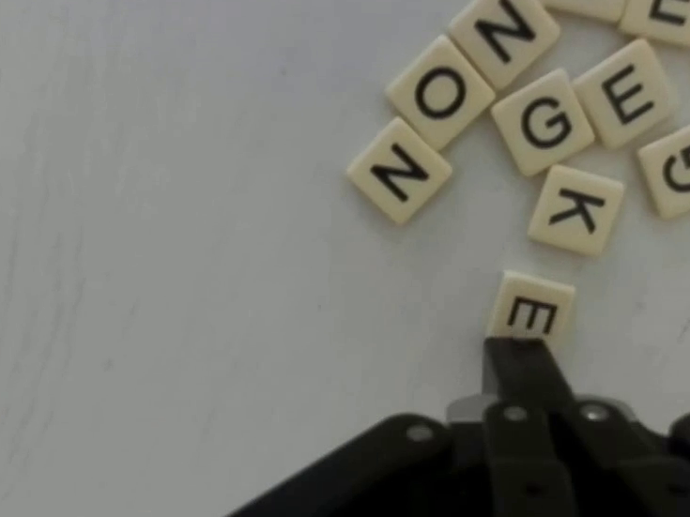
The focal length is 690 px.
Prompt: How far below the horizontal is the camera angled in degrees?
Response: 74 degrees

